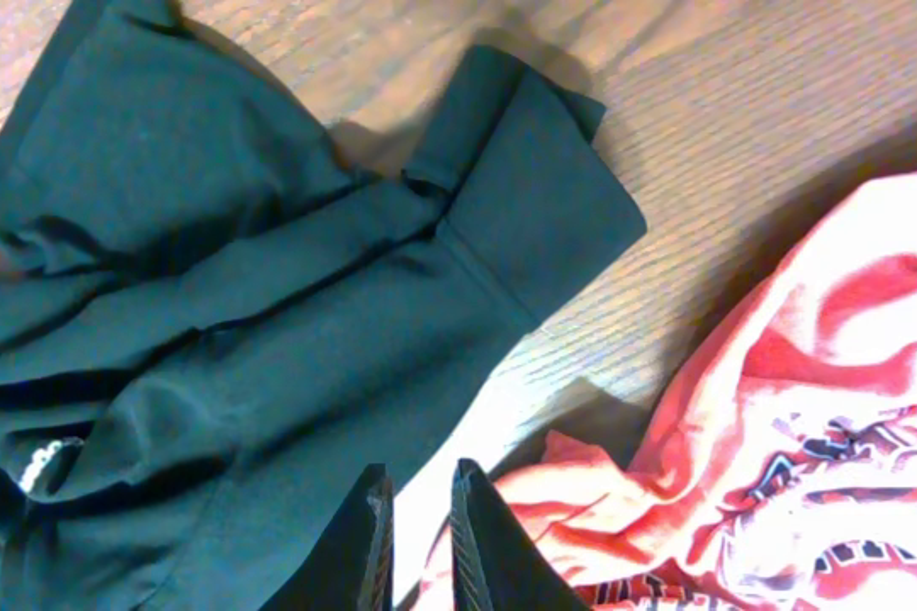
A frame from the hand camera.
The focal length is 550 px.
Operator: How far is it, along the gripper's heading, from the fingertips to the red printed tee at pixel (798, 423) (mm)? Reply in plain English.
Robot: 140 mm or so.
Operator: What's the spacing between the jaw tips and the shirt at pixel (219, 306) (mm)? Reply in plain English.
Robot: 206 mm away.
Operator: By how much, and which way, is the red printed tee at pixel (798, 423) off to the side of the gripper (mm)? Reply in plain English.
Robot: I'd say 179 mm right.
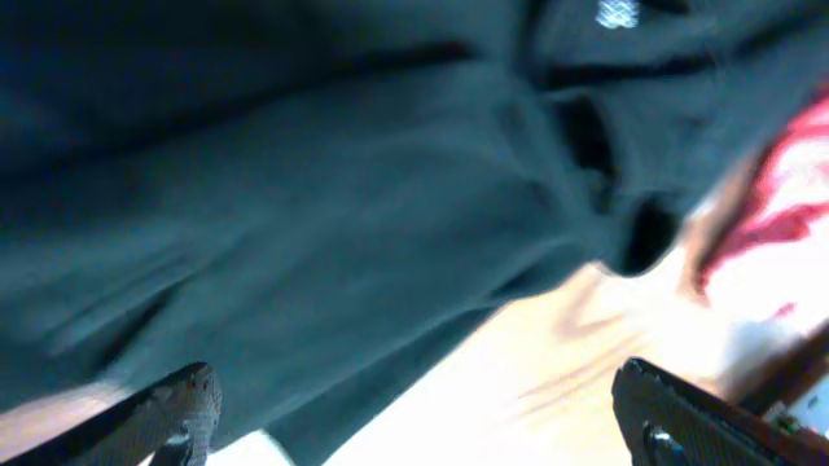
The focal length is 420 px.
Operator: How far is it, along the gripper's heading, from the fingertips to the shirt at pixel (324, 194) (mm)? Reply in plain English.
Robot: 91 mm or so.
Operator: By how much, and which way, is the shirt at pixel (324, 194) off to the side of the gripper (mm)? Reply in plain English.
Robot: I'd say 38 mm left.
